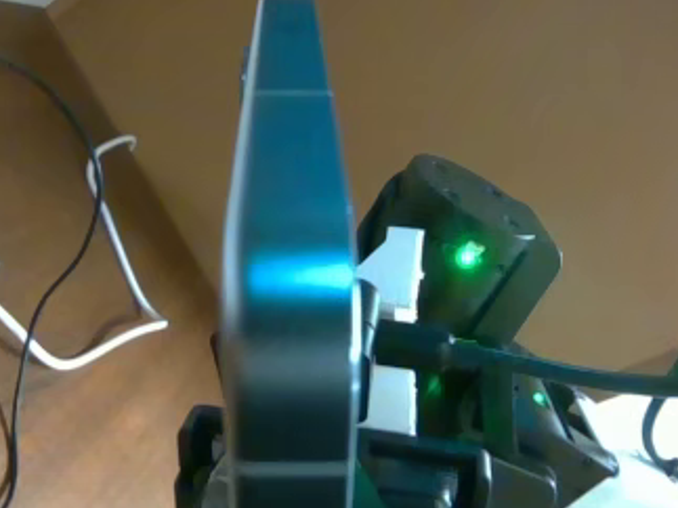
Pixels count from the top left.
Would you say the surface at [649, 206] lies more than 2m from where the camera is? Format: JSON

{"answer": false}

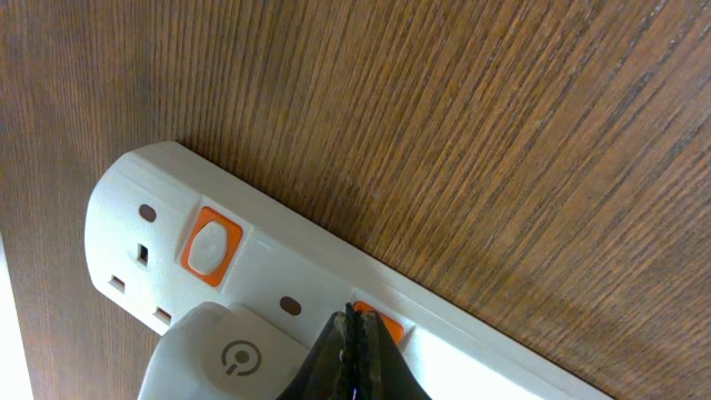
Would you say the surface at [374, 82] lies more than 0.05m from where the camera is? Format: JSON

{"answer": true}

